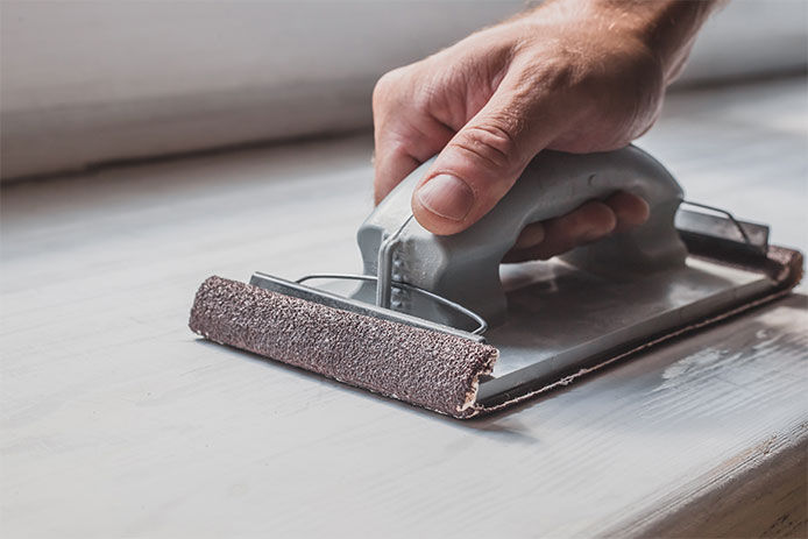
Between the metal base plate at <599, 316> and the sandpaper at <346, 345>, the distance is 9.4 centimeters.
